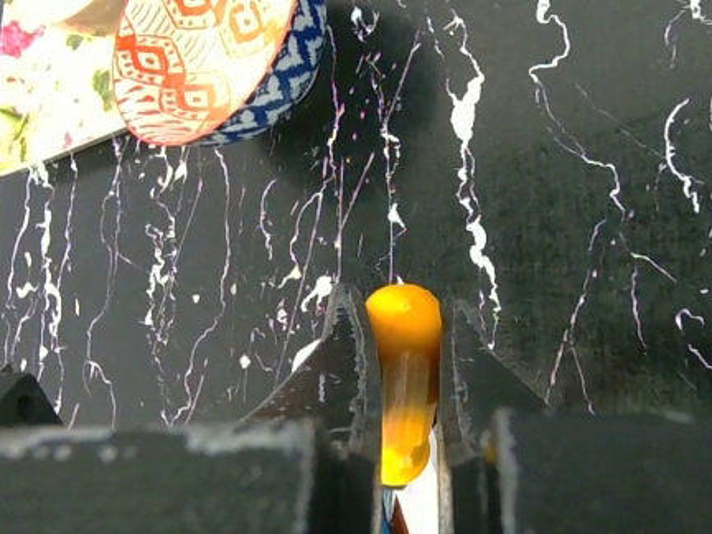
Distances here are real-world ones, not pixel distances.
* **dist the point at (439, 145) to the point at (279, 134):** 94 mm.
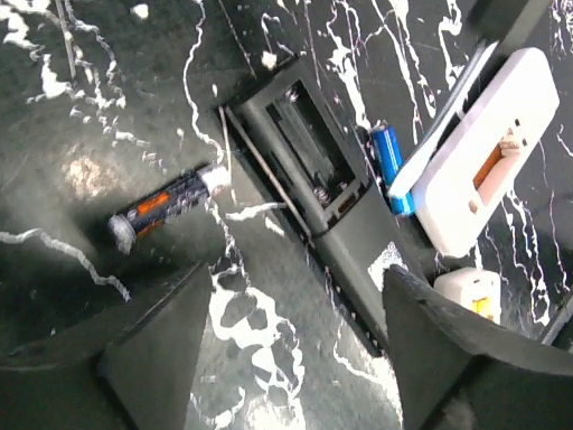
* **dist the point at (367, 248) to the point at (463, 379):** 109 mm.
